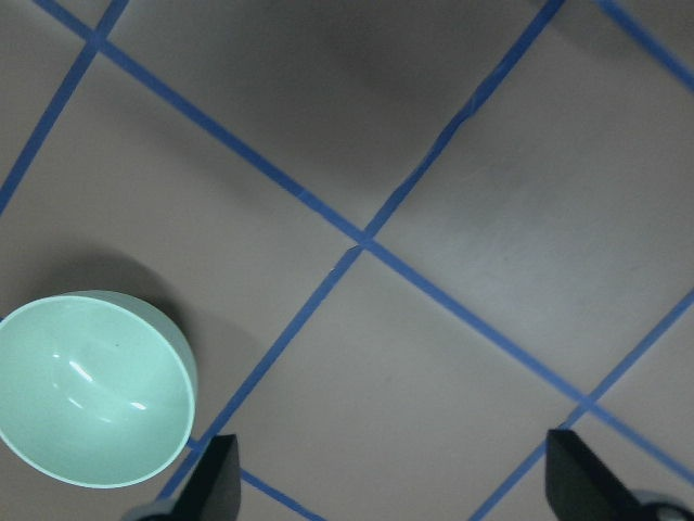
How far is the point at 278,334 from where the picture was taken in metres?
0.408

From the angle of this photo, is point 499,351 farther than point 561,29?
Yes

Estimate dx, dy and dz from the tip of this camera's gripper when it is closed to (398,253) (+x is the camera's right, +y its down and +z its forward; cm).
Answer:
(2.5, -6.5, 23.0)

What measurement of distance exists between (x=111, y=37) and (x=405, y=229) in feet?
0.821

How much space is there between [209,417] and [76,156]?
0.764 feet

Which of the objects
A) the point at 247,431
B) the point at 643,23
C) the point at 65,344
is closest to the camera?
the point at 643,23

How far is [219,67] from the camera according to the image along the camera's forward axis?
14.04 inches

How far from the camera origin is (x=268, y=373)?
0.417m

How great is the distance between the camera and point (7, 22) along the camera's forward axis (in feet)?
1.145

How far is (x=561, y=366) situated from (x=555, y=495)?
298 mm

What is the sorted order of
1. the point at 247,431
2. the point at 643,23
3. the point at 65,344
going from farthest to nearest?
the point at 247,431 > the point at 65,344 > the point at 643,23

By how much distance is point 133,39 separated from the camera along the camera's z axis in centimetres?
35.2

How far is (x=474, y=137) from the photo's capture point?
1.206 feet

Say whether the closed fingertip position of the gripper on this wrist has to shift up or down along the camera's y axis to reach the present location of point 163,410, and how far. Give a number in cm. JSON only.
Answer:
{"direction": "down", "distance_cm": 6.1}

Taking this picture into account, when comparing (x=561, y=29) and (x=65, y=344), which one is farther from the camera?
(x=65, y=344)

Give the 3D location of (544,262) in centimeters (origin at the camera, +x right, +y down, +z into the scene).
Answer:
(15.2, 0.0, 39.1)

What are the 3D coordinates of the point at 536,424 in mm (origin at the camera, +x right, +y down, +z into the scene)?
(158, 138, 427)

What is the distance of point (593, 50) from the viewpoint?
35.2cm

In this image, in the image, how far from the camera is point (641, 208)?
1.248ft

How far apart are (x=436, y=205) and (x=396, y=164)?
4.4 centimetres

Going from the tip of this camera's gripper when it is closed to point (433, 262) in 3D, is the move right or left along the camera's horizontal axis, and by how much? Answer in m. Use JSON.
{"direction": "right", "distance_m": 0.052}

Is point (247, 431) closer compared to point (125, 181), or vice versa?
point (125, 181)

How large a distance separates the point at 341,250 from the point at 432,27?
0.562ft

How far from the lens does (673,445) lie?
1.413 feet

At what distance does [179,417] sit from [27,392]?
11.5cm

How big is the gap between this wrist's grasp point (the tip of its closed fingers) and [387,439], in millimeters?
287

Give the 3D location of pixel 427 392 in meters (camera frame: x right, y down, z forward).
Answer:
(0.065, 0.108, 0.420)
